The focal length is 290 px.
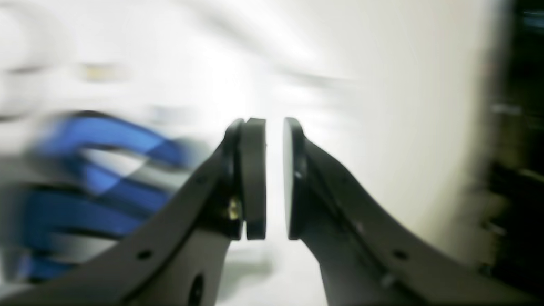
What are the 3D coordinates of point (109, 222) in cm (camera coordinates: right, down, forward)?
(-7.8, 3.3, 14.2)

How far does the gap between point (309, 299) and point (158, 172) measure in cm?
14.8

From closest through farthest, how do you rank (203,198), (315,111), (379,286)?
(379,286)
(203,198)
(315,111)

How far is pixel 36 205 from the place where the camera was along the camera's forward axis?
128mm

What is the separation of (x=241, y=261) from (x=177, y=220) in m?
0.12

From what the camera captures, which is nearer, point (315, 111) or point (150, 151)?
point (150, 151)

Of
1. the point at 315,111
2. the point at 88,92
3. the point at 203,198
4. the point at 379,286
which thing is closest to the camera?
the point at 379,286

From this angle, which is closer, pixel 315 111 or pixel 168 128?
pixel 168 128

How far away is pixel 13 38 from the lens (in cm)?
12.0

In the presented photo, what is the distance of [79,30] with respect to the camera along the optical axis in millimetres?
132

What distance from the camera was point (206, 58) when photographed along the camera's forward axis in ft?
0.54

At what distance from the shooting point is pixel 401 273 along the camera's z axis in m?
0.05

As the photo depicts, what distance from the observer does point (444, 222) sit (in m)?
0.34

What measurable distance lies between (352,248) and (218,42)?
143 millimetres

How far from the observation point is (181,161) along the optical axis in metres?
0.16

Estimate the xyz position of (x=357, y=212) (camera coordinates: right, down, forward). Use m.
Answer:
(0.021, 0.015, 0.070)

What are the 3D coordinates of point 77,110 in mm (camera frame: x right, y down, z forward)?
(-86, -19, 132)

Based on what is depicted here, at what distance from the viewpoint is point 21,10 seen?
0.12 meters

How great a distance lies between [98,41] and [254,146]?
9.6cm

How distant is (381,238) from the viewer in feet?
0.20

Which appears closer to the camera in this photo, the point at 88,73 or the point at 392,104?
the point at 88,73

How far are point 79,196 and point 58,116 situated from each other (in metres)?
0.04

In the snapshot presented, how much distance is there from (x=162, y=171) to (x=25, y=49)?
7.5 centimetres
